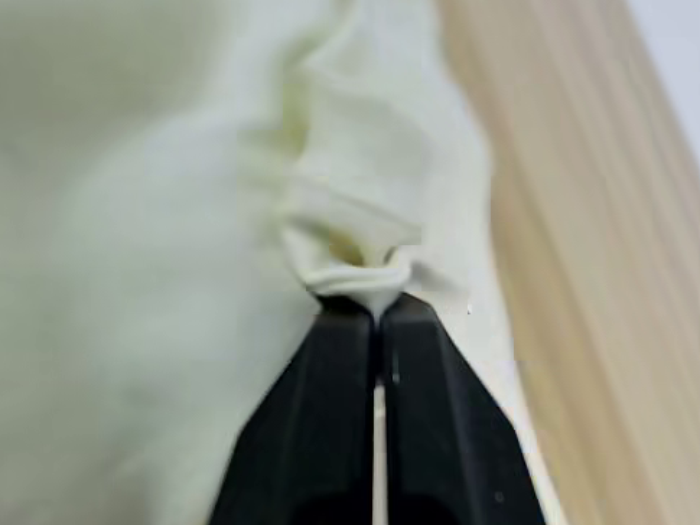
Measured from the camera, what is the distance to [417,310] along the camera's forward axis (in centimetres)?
7.8

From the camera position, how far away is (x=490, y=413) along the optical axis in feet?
0.206

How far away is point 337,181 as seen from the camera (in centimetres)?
9.8

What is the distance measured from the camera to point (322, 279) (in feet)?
0.275

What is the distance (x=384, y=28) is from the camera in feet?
0.488

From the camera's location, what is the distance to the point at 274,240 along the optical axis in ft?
0.291

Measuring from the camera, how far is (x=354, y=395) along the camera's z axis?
63 mm
